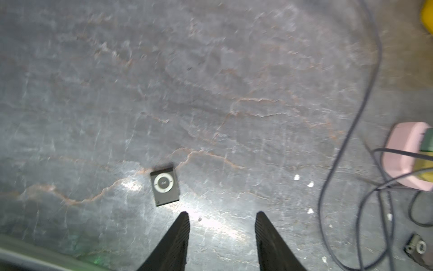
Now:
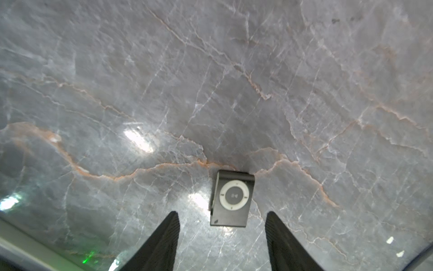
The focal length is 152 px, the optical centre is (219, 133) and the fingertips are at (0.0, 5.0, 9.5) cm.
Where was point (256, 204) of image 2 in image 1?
[186, 185]
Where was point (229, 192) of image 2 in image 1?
[159, 181]
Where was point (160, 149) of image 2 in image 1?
[114, 173]
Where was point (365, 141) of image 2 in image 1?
[242, 121]
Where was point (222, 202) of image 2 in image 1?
[157, 189]
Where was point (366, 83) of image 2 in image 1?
[225, 90]
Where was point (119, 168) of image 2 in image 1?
[92, 192]
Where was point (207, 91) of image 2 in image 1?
[130, 131]
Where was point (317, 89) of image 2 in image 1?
[195, 105]
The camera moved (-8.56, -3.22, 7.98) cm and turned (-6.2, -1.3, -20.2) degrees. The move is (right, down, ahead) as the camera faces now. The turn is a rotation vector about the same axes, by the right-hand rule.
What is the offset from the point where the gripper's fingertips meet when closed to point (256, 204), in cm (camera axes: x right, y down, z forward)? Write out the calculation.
Same point in image 1: (186, 185)
Lens distortion: small
Without the rotation = (186, 185) rotated by (6.2, 1.3, 20.2) degrees = (178, 154)
Disparity in x = 178 − 256 = -78 px
Pixels from centre = 178 − 219 = -41 px
Depth = (focal length × move right − pixels from centre × move ahead) ÷ disparity = (152 × (-8.56) − (-41) × 7.98) ÷ (-78) = (-1301.12 − (-327.18)) ÷ (-78) = -973.94 ÷ (-78) = 12.5 cm
Right of the camera ≈ 3.0 cm
Down from the camera ≈ 5.4 cm
Offset = (right, down, depth) − fingertips = (3.0, 5.4, 12.5) − (0.0, 5.0, 9.5) = (3.0, 0.4, 3.0) cm
Between the fingers? no
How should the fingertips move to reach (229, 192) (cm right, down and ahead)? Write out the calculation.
Same point in image 1: (159, 181)
Lens distortion: small
Without the rotation = (159, 181) rotated by (6.2, 1.3, 20.2) degrees = (154, 141)
Disparity in x = 154 − 229 = -75 px
Pixels from centre = 154 − 219 = -65 px
Depth = (focal length × move right − pixels from centre × move ahead) ÷ disparity = (152 × (-8.56) − (-65) × 7.98) ÷ (-75) = (-1301.12 − (-518.7)) ÷ (-75) = -782.42 ÷ (-75) = 10.4 cm
Right of the camera ≈ 0.6 cm
Down from the camera ≈ 3.7 cm
Offset = (right, down, depth) − fingertips = (0.6, 3.7, 10.4) − (0.0, 5.0, 9.5) = (0.6, -1.3, 0.9) cm
Between the fingers? maybe
